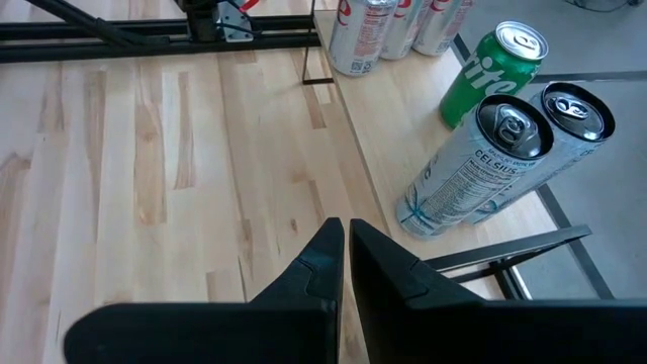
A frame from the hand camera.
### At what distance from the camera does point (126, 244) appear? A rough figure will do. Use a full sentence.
Point (126, 244) lies at roughly 17 in from the camera.

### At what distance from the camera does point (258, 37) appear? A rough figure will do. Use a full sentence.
Point (258, 37) lies at roughly 25 in from the camera.

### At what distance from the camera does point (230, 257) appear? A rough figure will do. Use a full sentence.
Point (230, 257) lies at roughly 17 in from the camera.

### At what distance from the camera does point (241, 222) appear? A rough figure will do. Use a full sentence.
Point (241, 222) lies at roughly 18 in from the camera.

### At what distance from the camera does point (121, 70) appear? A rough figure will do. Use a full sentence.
Point (121, 70) lies at roughly 22 in from the camera.

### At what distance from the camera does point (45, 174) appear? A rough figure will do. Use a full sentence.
Point (45, 174) lies at roughly 18 in from the camera.

